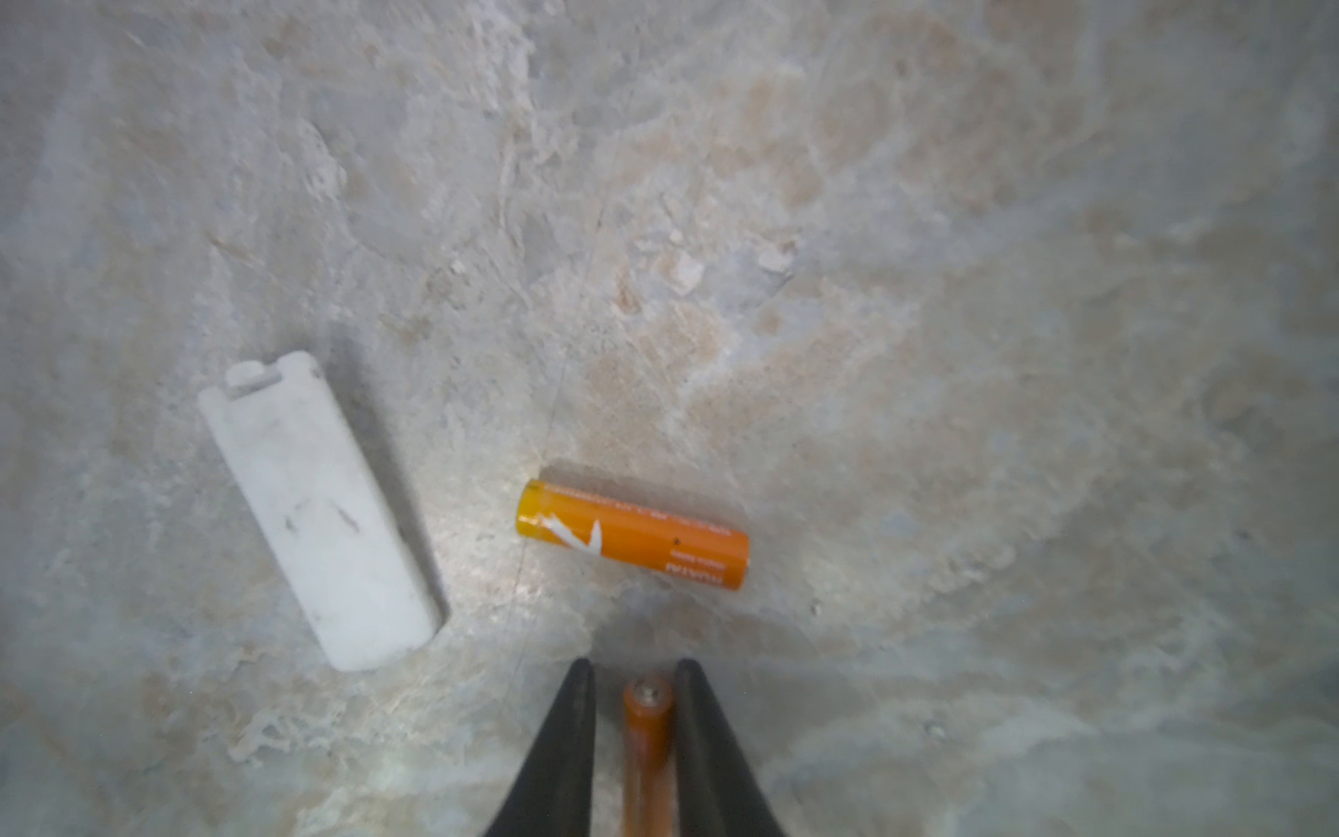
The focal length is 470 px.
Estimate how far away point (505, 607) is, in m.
0.098
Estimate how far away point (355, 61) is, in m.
0.089
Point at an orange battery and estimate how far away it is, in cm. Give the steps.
Location: (685, 547)
Endpoints: (519, 504), (747, 563)
Size in the image = √((747 - 519)² + (563 - 504)²) = 236 px
Real size ≈ 4.2 cm
Depth = focal length × real size / size in the image = 470 × 4.2 / 236 = 8.4 cm
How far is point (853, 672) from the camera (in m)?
0.093
